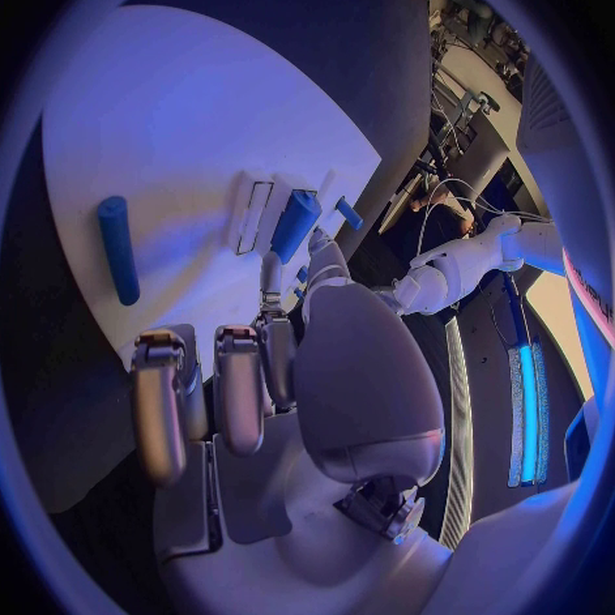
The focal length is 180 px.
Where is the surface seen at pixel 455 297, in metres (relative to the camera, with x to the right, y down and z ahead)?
(0.340, -0.020, 0.324)

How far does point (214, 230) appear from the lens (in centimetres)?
11.4

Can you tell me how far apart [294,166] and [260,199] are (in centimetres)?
4.5

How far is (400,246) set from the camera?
2145mm

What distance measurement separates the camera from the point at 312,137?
12.1 cm

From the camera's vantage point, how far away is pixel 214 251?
12.7 centimetres

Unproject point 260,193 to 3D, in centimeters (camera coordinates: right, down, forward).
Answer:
(-3.2, -6.3, 11.0)

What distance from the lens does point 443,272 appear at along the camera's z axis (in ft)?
1.070

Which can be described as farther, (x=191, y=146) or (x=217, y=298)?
(x=217, y=298)

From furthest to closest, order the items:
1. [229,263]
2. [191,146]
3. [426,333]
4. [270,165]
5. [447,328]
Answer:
[447,328] → [426,333] → [229,263] → [270,165] → [191,146]

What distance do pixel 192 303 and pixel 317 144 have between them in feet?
0.533

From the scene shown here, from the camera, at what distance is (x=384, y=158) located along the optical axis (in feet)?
0.895

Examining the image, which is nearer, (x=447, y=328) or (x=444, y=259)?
(x=444, y=259)

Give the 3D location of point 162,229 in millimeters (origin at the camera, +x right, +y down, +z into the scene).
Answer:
(-84, -37, 78)

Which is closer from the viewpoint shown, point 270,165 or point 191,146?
point 191,146

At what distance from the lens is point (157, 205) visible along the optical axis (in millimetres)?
67

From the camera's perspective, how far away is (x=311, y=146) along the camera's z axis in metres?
0.128

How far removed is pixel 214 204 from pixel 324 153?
112 millimetres

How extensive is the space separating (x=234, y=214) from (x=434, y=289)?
37.9cm

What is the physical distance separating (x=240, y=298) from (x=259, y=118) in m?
0.170

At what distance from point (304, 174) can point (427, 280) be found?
0.311 meters

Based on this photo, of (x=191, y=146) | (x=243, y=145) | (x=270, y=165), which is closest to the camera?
(x=191, y=146)

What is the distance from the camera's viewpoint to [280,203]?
127mm
